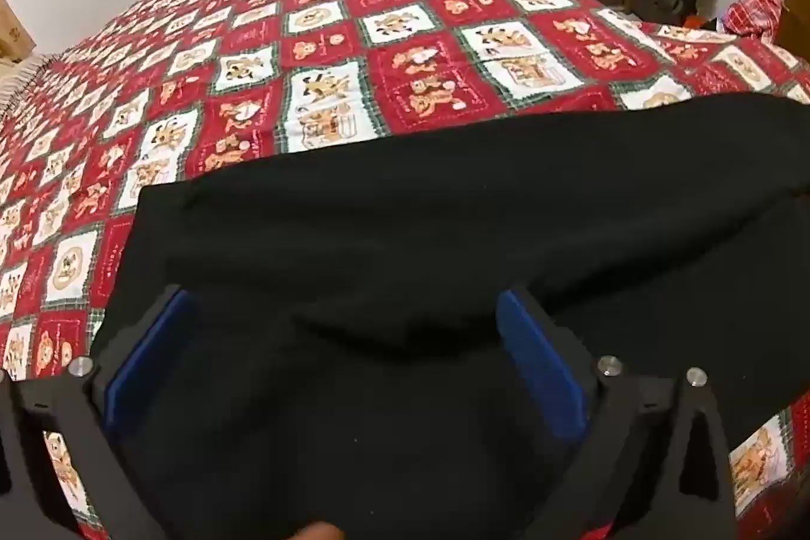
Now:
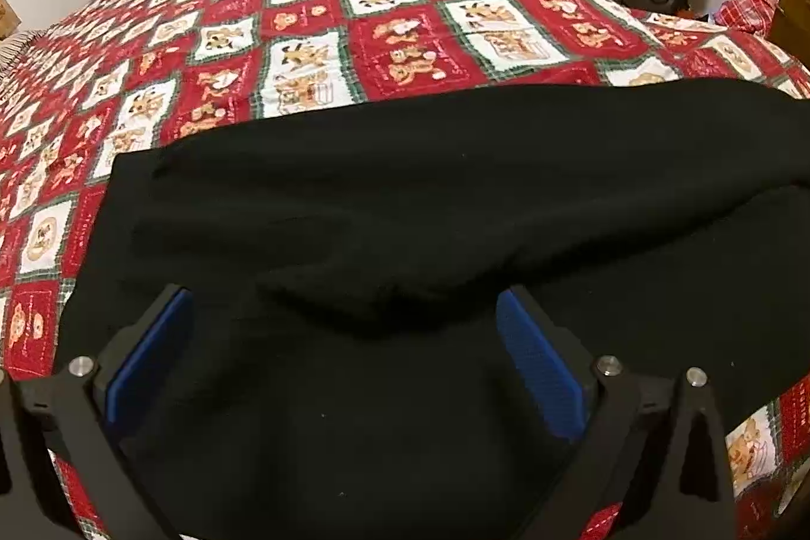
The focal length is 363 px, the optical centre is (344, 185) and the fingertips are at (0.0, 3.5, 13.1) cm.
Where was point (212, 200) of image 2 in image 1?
[241, 235]
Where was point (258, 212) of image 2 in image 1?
[287, 248]
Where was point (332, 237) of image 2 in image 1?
[356, 270]
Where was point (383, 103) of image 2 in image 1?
[405, 136]
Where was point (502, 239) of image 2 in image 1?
[519, 270]
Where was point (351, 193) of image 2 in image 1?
[377, 228]
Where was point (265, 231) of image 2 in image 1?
[294, 266]
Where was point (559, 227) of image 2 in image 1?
[575, 257]
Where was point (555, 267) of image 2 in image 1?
[569, 296]
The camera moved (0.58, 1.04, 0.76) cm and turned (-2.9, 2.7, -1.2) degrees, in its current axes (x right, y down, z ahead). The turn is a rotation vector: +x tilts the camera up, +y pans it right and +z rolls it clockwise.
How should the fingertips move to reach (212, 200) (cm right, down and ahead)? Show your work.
Match in image 1: (241, 235)
Lens distortion: small
Without the rotation = (241, 235) rotated by (2.9, -2.7, 1.2) degrees = (222, 215)
Parallax in y = 215 − 200 = 15 px
Pixels from centre = 215 − 185 = 30 px
Depth = (focal length × move down − pixels from centre × move ahead) ÷ parallax = (363 × 1.04 − 30 × 0.76) ÷ 15 = (377.52 − 22.8) ÷ 15 = 354.72 ÷ 15 = 23.6 cm
Right of the camera ≈ -9.0 cm
Down from the camera ≈ 1.1 cm
From the fingertips = (right, down, depth) − fingertips = (-9.0, 1.1, 23.6) − (0.0, 3.5, 13.1) = (-9.0, -2.4, 10.5) cm
Between the fingers? no
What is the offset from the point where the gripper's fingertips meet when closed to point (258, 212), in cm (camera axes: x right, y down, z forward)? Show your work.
Match in image 1: (287, 248)
Lens distortion: too large to triangulate
Depth by eye ≈ 21.2 cm
Right of the camera = (x − centre x) × depth ÷ focal length = (258 − 344) × 21.2 ÷ 363 = -5.0 cm
Down from the camera = (y − centre y) × depth ÷ focal length = (212 − 185) × 21.2 ÷ 363 = 1.6 cm
From the fingertips = (right, down, depth) − fingertips = (-5.0, 1.6, 21.2) − (0.0, 3.5, 13.1) = (-5.0, -1.9, 8.1) cm
Between the fingers? no
